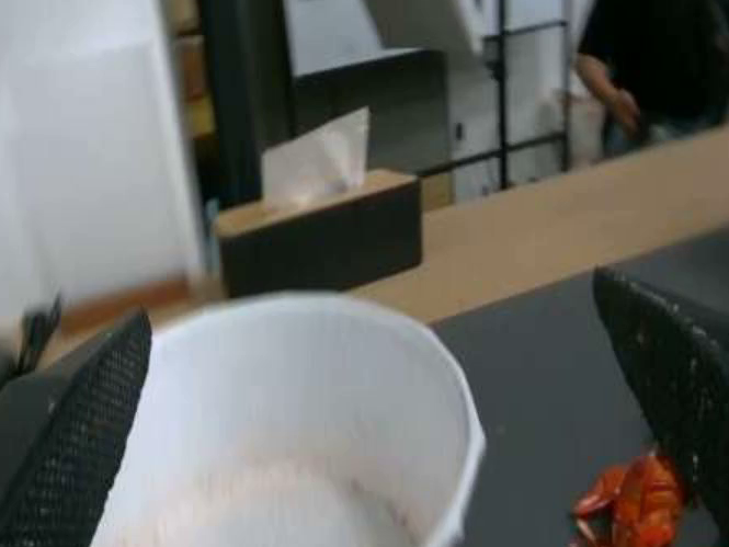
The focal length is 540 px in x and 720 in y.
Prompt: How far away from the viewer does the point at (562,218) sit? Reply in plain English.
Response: The point at (562,218) sits about 74.0 centimetres away.

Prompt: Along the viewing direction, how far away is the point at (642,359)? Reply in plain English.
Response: It's about 10.2 centimetres away.

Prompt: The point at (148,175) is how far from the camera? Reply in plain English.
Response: It's about 64.5 centimetres away.

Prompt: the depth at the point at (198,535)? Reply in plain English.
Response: The depth is 31.9 centimetres.

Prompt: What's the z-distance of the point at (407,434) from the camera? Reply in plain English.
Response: Roughly 29.6 centimetres.

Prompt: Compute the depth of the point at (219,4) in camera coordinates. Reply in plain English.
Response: I'd say 78.2 centimetres.

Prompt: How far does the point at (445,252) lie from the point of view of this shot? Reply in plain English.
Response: Looks like 66.8 centimetres.

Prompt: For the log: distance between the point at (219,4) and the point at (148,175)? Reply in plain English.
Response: ~25.7 centimetres

